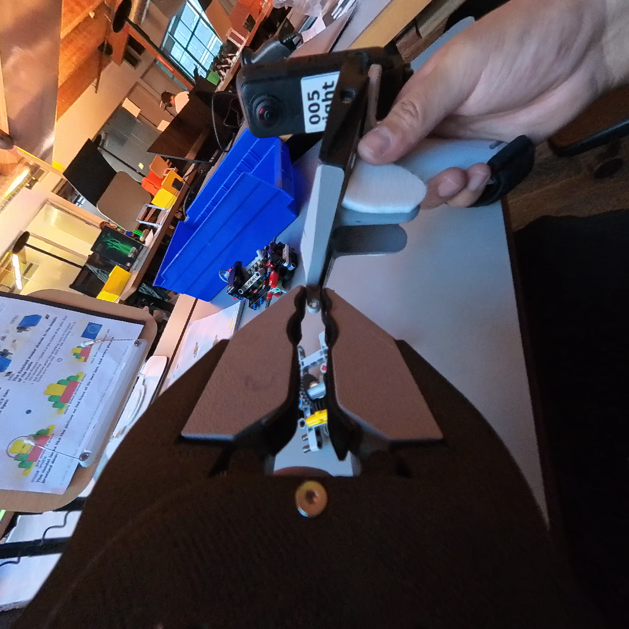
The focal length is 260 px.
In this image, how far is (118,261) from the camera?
70.55 inches

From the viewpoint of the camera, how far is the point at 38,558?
1.430 meters

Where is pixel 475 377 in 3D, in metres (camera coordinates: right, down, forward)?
(0.094, 0.037, 0.154)

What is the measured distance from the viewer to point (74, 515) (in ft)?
4.727

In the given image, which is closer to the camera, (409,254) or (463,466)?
(463,466)

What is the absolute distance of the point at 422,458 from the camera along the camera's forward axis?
0.197ft

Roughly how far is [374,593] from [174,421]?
0.055 metres

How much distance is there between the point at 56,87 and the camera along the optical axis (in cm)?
399.4

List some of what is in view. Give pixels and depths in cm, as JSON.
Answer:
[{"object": "dark brick assembly", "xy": [262, 276], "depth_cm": 35.4}, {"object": "blue bin", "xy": [231, 217], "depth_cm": 39.2}, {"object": "picture sheet", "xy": [61, 391], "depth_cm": 44.5}]

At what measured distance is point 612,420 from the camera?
0.425 ft

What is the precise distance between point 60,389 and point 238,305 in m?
0.342

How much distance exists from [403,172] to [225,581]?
17.1 cm

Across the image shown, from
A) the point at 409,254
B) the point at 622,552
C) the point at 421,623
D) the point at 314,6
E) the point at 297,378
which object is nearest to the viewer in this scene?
the point at 421,623

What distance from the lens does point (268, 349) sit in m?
0.091

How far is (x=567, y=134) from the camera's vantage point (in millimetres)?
210

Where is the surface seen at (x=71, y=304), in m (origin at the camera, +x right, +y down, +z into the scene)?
(-0.467, -0.020, 0.508)

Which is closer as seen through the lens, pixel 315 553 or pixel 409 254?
pixel 315 553

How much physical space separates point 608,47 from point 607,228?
14.4 cm
